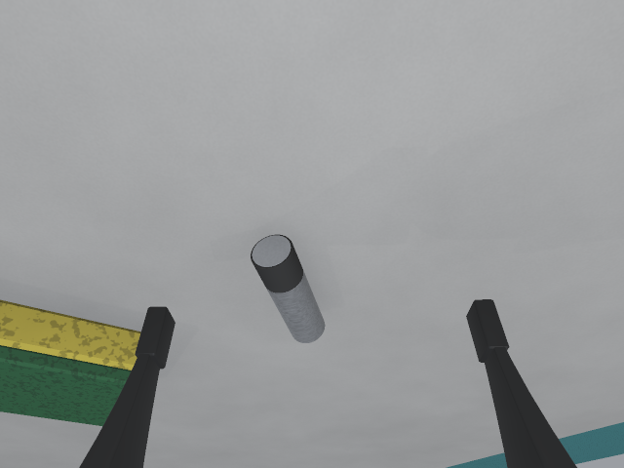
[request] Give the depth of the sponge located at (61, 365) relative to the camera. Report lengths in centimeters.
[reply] 16.1
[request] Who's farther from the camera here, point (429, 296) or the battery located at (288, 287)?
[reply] point (429, 296)
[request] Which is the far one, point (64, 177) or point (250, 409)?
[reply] point (250, 409)
